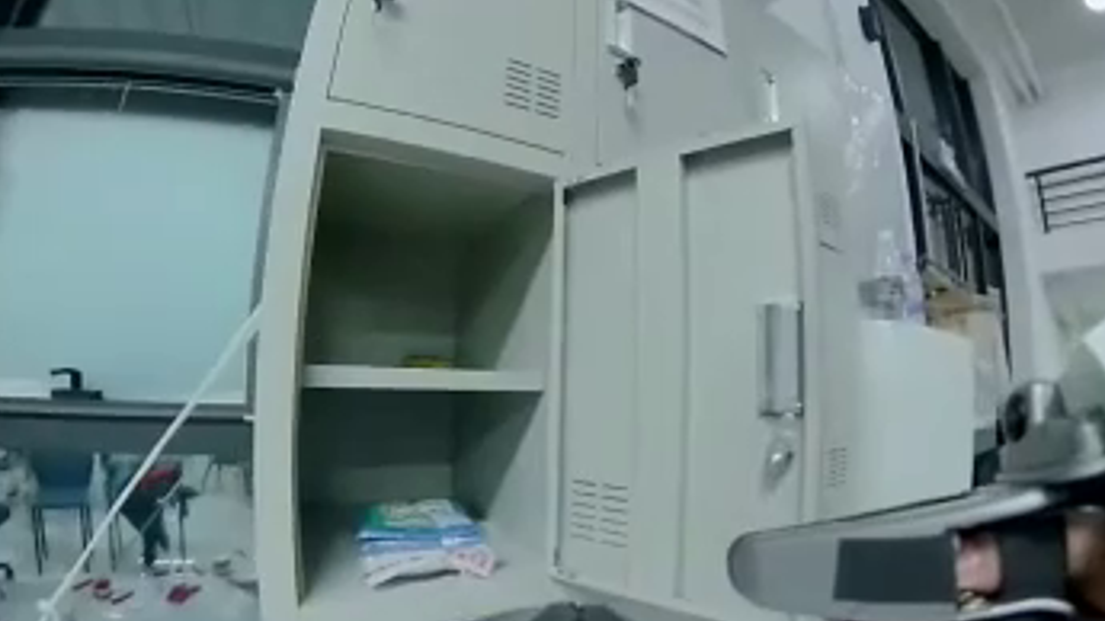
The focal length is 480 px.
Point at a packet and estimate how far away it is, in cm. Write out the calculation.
Position in the image: (424, 539)
Edge pixels: (356, 547), (484, 534)
Apparent size = √((484 − 356)² + (547 − 534)²) = 129 px
True size ≈ 12.8 cm
Depth = focal length × true size / apparent size = 480 × 12.8 / 129 = 47.6 cm
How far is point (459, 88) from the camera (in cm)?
44.9
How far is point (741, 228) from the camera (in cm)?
39.4
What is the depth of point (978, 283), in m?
3.44
